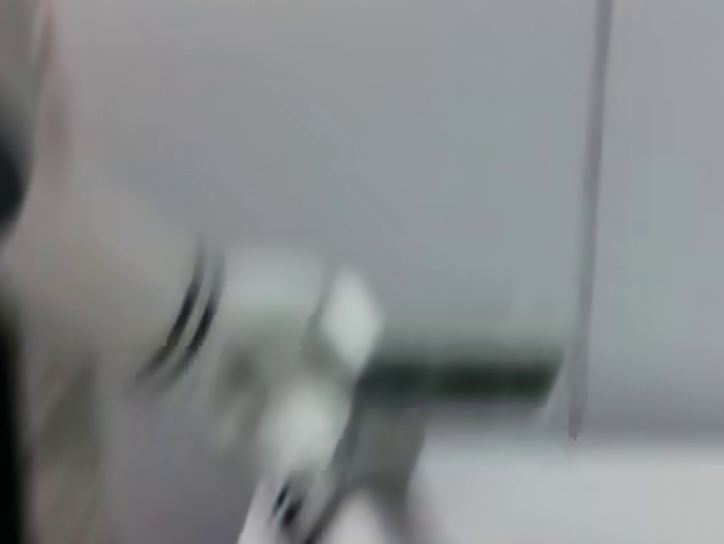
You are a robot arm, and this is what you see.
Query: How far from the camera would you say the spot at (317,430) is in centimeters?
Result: About 46.1 centimeters.
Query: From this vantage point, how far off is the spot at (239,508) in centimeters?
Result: About 90.6 centimeters.
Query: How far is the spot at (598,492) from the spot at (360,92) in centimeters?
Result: About 31.3 centimeters.
